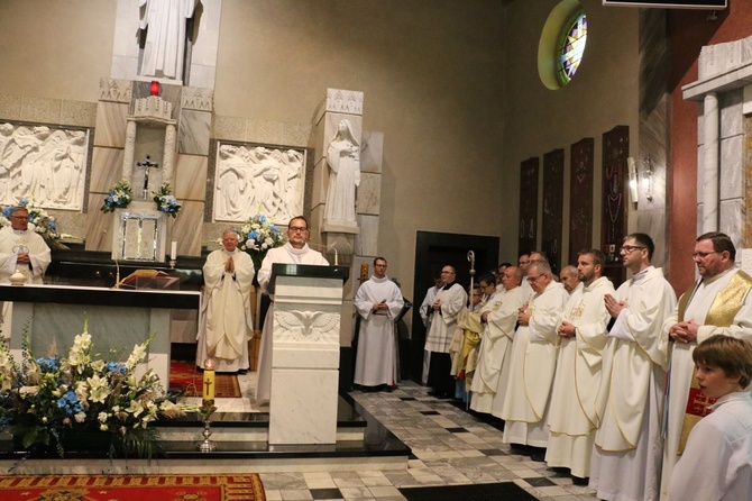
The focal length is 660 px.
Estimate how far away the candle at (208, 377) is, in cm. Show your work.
Endpoints: (209, 358), (208, 401)
Physical span ≈ 30.4 cm
Span in the image = √((209 − 208)² + (401 − 358)²) = 43 px
Distance = focal length × physical span ÷ span in the image = 660 × 30.4 ÷ 43 = 466.6 cm
